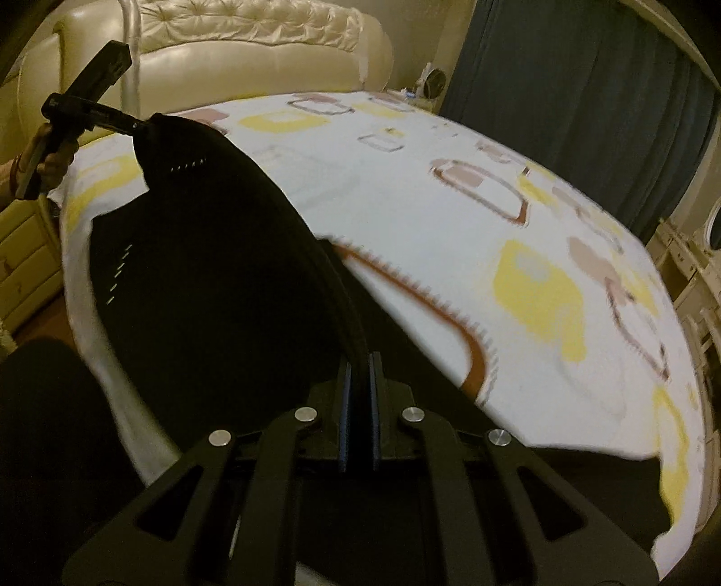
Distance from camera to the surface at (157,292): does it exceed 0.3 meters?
no

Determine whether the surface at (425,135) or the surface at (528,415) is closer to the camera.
the surface at (528,415)

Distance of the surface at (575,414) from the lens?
0.210 meters

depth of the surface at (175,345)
0.176 meters

